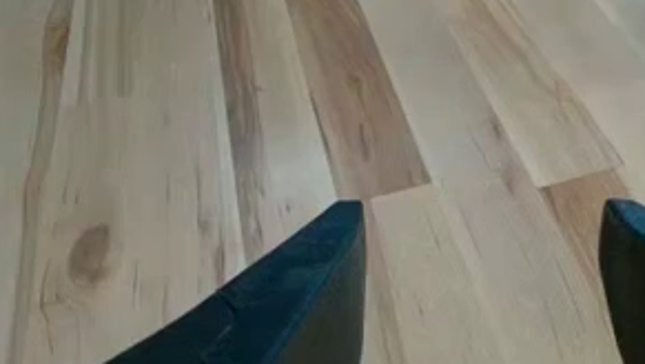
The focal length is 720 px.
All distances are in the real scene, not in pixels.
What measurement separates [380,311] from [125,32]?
25.9 cm

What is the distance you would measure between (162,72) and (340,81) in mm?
103

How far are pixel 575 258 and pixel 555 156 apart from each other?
59mm

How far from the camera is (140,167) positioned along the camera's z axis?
14.46 inches

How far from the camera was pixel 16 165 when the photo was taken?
1.249ft

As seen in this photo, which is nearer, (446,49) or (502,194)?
(502,194)

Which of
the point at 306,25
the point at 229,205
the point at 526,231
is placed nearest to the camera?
the point at 526,231

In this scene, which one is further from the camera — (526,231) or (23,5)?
(23,5)

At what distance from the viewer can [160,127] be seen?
1.262 feet

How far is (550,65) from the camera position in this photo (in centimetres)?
37.3

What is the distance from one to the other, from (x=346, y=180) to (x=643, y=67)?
17.2 centimetres

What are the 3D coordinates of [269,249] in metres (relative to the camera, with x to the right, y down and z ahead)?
(-0.021, 0.028, 0.320)

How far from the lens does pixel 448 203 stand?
1.053 ft

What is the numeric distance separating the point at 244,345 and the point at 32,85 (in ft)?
1.30

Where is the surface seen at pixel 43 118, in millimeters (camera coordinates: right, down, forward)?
(-146, -35, 404)

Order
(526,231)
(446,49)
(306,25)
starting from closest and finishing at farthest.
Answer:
(526,231) < (446,49) < (306,25)

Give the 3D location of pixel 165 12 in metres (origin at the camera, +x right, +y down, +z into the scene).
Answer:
(-0.097, -0.107, 0.459)

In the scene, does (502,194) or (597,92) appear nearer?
(502,194)

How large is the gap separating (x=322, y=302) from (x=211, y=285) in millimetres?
239

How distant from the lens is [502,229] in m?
0.31

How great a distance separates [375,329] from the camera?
284 mm

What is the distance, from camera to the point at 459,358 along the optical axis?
270mm

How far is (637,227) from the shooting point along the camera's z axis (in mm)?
88
